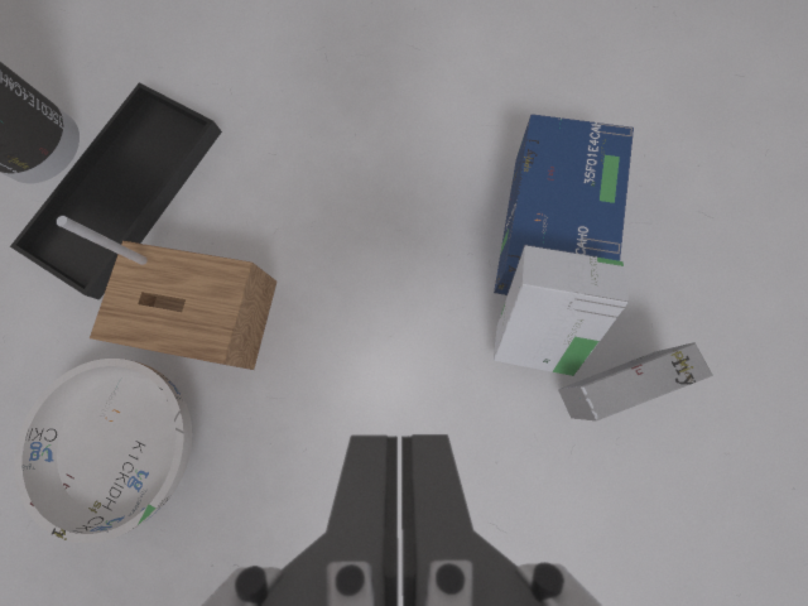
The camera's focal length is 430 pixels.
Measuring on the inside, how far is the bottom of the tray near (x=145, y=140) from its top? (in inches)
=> 0.4
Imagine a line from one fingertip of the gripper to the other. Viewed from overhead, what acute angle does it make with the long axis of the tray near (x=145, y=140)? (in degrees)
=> 59
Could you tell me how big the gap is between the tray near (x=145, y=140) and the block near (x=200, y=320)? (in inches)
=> 0.9
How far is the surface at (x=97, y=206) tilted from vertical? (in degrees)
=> 90
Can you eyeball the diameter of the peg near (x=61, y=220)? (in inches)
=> 0.2
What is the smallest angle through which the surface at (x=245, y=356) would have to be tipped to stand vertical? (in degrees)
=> 0
